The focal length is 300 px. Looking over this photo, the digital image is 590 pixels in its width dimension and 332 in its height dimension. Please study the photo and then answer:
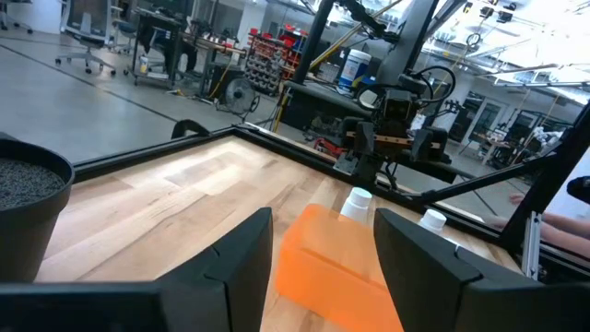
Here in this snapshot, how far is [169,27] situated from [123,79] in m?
0.843

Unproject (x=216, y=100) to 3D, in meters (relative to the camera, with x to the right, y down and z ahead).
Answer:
(-0.979, -0.820, 3.591)

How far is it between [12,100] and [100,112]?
0.556 m

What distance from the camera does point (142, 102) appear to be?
3.065 metres

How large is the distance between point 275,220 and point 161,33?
3.767 metres

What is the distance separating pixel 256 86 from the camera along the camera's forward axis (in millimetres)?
3809

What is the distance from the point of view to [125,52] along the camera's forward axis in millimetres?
3649

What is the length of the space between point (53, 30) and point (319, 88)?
4650 millimetres

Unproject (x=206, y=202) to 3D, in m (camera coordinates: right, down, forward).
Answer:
(-0.137, 0.050, 0.451)

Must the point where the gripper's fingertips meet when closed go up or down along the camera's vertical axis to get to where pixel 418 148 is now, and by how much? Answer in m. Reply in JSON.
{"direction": "up", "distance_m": 0.055}

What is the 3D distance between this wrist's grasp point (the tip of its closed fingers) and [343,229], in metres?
0.322

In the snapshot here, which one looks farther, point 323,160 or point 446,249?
point 323,160

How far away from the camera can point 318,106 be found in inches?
41.09

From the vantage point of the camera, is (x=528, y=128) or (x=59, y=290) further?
(x=528, y=128)

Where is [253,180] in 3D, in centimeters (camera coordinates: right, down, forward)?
(-8.4, 2.1, 56.8)

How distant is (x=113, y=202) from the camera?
38.4 centimetres

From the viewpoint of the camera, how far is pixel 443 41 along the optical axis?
160.71 inches

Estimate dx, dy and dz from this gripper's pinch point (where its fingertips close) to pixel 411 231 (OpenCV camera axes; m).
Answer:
(0.022, -0.001, -0.026)

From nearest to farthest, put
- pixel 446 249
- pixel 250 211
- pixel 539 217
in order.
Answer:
pixel 446 249 < pixel 250 211 < pixel 539 217

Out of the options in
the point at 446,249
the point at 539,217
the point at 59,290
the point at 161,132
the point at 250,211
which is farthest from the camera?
the point at 161,132

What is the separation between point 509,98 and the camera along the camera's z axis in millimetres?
4030

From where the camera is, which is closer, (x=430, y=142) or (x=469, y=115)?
(x=430, y=142)

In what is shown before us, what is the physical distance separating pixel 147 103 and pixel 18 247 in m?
3.264

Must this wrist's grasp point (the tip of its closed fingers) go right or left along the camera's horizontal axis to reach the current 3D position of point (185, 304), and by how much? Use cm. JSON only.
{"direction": "left", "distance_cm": 2.6}

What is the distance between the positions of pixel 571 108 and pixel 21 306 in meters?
5.269

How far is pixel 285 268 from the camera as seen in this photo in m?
0.327

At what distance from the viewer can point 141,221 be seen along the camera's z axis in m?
0.368
